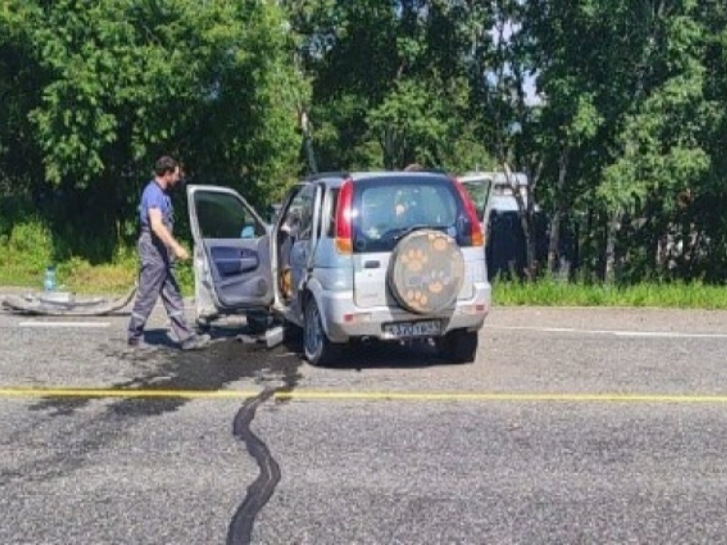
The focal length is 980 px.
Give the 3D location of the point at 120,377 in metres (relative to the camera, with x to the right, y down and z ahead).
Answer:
(-2.11, 0.91, 8.45)

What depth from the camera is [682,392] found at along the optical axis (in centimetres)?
800

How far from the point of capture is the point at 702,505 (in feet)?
16.7

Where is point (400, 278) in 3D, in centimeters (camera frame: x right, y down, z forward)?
(32, 5, 838)

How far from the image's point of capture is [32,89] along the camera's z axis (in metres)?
20.3

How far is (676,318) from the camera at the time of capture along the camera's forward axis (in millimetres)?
13556

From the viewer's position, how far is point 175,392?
779 centimetres

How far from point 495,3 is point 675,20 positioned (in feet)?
13.1

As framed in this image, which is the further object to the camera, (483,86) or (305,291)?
(483,86)

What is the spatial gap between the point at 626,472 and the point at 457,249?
3.22 metres

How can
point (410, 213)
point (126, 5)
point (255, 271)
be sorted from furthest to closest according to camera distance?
point (126, 5)
point (255, 271)
point (410, 213)

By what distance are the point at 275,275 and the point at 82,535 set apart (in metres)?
5.69

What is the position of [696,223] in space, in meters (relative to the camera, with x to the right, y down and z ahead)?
(7.60, -1.12, 22.28)

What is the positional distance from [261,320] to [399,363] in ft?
7.59

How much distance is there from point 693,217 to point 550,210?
324 centimetres

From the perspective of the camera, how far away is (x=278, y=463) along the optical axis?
576 cm

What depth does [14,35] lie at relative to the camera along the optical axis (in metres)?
18.8

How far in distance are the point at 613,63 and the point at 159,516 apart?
16.6m

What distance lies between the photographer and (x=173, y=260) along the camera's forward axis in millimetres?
9960

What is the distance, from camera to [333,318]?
27.9 ft

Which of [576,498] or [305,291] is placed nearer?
[576,498]

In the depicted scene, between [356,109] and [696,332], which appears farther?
[356,109]

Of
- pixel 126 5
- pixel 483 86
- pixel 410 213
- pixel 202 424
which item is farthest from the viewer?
pixel 483 86
